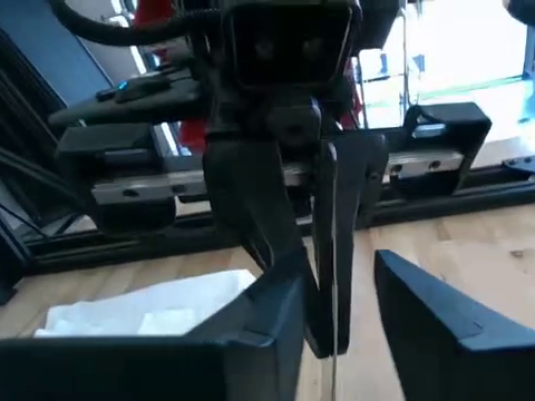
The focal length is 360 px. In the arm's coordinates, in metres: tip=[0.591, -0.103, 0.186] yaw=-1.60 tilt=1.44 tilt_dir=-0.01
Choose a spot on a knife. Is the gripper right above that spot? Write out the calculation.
Knife: pixel (333, 292)
Where the gripper would land: (353, 310)
Error right in the image ≈ -0.006 m
Error up in the image ≈ 0.003 m
Image right, in the arm's axes = (cos(yaw), sin(yaw)) = (cos(-1.60), sin(-1.60)) = (-0.029, -1.000)
Image up, in the arm's axes = (-sin(yaw), cos(yaw)) = (1.000, -0.029)
Move = error right × image right + error up × image up = -0.006 × (-0.029, -1.000) + 0.003 × (1.000, -0.029) = (0.003, 0.006) m
Target = tip + move = (0.591, -0.103) + (0.003, 0.006) = (0.594, -0.097) m
Length of the move = √(0.003² + 0.006²) = 0.007 m
Lined up (within 0.02 m)? 0.007 < 0.02, so yes
